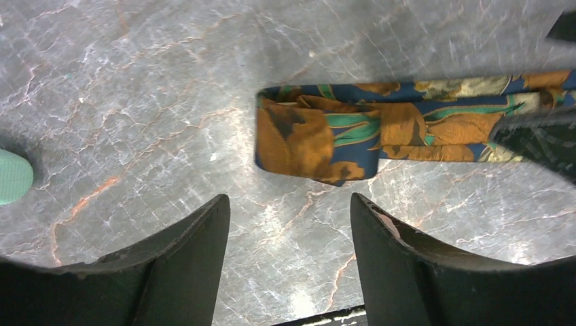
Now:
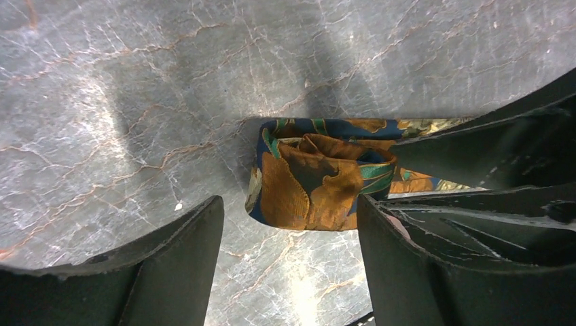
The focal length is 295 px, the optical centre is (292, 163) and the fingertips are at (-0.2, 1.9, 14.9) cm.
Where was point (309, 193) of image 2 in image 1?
[286, 140]
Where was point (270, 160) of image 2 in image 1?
[260, 115]
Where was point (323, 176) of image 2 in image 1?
[293, 124]
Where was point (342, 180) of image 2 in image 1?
[314, 129]
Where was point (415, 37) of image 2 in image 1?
out of view
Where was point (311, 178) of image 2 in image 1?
[283, 126]
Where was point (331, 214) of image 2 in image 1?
[312, 162]
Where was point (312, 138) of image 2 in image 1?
[308, 99]
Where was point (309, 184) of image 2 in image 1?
[283, 132]
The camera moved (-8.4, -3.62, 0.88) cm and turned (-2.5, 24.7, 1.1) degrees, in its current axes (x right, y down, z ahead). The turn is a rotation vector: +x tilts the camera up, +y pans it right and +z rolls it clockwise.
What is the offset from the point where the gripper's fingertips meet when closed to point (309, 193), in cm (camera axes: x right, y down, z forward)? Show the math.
Match in image 1: (286, 140)
Lens distortion: small
Without the rotation = (286, 140) rotated by (2.5, -24.7, -1.1) degrees = (148, 125)
Shift in x = 148 - 309 = -161 px
Pixels from centre = 148 - 292 = -144 px
Depth = (focal length * move right - pixels from centre * move ahead) / shift = (295 * (-8.4) - (-144) * 0.88) / (-161) = (-2478 - (-126.72)) / (-161) = -2351.28 / (-161) = 14.6 cm
Right of the camera = (x - centre x) * depth / focal length = (309 - 292) * 14.6 / 295 = 0.8 cm
Down from the camera = (y - centre y) * depth / focal length = (193 - 163) * 14.6 / 295 = 1.5 cm
From the fingertips = (right, down, depth) - fingertips = (0.8, 1.5, 14.6) - (-0.2, 1.9, 14.9) = (1.0, -0.4, -0.3) cm
Between the fingers? yes
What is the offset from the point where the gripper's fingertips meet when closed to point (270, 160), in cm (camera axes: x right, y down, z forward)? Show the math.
Match in image 1: (260, 115)
Lens distortion: small
Without the rotation = (260, 115) rotated by (2.5, -24.7, -1.1) degrees = (113, 95)
Shift in x = 113 - 270 = -157 px
Pixels from centre = 113 - 292 = -179 px
Depth = (focal length * move right - pixels from centre * move ahead) / shift = (295 * (-8.4) - (-179) * 0.88) / (-157) = (-2478 - (-157.52)) / (-157) = -2320.48 / (-157) = 14.8 cm
Right of the camera = (x - centre x) * depth / focal length = (270 - 292) * 14.8 / 295 = -1.1 cm
Down from the camera = (y - centre y) * depth / focal length = (160 - 163) * 14.8 / 295 = -0.2 cm
From the fingertips = (right, down, depth) - fingertips = (-1.1, -0.2, 14.8) - (-0.2, 1.9, 14.9) = (-0.9, -2.1, -0.1) cm
Between the fingers? maybe
